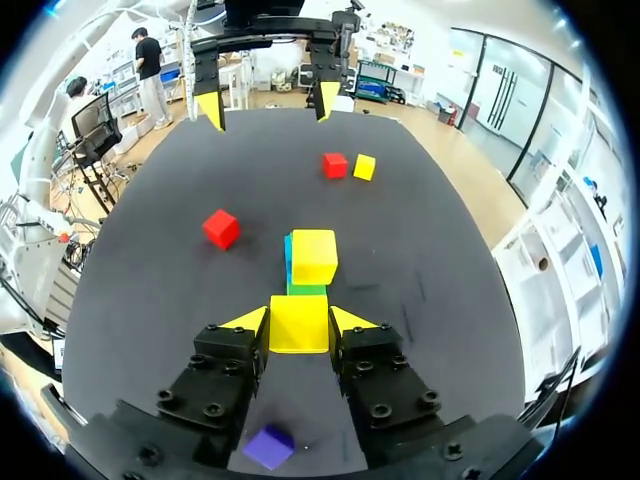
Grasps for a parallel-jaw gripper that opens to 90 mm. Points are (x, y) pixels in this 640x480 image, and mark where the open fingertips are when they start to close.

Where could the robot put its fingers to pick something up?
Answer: [[202, 255], [241, 213]]

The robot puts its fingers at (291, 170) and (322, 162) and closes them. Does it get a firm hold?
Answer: No

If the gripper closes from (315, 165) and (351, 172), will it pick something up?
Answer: Yes

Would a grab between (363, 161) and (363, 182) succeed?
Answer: Yes

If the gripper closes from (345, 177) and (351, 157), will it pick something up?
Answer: No

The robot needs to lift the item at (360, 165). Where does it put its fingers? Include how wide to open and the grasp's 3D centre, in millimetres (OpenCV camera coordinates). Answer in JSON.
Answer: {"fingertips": [[349, 166], [377, 174]], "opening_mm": 51, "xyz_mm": [96, -107, 341]}

